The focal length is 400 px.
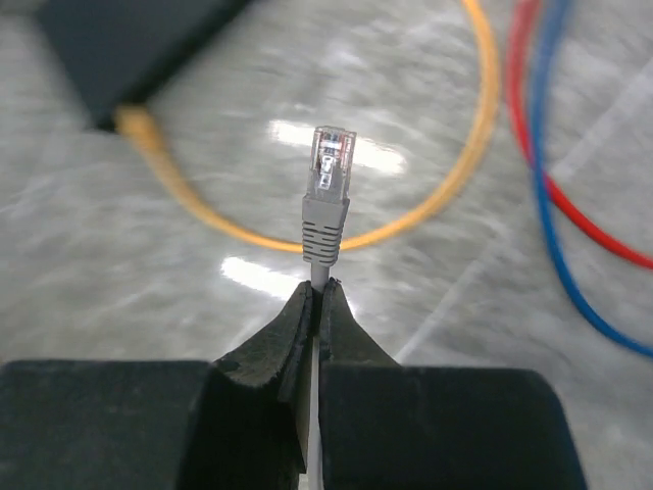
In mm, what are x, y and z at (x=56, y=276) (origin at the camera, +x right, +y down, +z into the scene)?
(-211, 25, 302)

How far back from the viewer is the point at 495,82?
219 millimetres

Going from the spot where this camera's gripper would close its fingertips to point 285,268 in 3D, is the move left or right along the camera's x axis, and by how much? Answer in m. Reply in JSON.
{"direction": "left", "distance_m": 0.026}

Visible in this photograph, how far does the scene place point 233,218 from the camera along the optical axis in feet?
0.86

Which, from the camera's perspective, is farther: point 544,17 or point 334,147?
point 544,17

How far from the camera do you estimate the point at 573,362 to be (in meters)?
0.21

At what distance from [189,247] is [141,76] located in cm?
11.2

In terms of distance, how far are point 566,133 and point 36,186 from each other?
36.5cm

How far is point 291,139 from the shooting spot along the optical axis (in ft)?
0.82

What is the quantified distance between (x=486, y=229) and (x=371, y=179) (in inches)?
2.80

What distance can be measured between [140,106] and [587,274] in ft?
0.96

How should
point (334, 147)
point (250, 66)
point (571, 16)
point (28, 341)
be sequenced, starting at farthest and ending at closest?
1. point (28, 341)
2. point (250, 66)
3. point (571, 16)
4. point (334, 147)

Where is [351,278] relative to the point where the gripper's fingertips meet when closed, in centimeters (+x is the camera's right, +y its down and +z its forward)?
(1.6, 0.3, 9.5)

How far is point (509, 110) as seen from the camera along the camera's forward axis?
0.719 feet

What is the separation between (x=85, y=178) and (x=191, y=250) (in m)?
0.10

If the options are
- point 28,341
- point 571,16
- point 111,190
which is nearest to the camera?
point 571,16

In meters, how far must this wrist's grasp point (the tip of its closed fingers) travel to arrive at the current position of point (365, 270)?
0.10

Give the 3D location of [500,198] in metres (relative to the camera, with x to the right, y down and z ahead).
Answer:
(0.092, -0.024, 0.222)

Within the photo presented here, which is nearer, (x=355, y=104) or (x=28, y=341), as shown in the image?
(x=355, y=104)

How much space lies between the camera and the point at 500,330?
0.22 meters

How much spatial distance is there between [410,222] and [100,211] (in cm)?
22.2

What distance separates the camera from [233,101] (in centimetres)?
26.0

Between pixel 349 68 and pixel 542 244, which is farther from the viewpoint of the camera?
pixel 349 68

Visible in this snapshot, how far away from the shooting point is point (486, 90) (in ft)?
0.72

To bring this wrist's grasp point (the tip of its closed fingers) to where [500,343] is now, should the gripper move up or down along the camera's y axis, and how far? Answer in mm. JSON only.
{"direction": "down", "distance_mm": 38}

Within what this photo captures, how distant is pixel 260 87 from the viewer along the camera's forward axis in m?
0.26

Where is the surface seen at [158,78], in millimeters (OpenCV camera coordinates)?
(-114, -107, 259)
